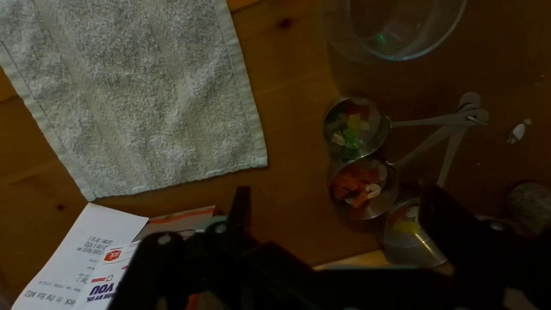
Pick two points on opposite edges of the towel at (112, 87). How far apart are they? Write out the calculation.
Real size ~ 23.3 cm
Endpoints: (26, 106), (243, 59)
Size in pixels = sqrt((243 - 26)**2 + (106 - 59)**2) = 222 px
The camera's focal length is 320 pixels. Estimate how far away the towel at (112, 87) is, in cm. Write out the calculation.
Distance from the camera = focal length * real size / size in pixels = 320 * 23.3 / 222 = 33.6 cm
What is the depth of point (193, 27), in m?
0.29
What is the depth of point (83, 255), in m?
0.34
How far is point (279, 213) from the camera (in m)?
0.38
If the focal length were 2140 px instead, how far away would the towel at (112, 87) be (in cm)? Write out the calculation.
Distance from the camera = focal length * real size / size in pixels = 2140 * 23.3 / 222 = 224.6 cm
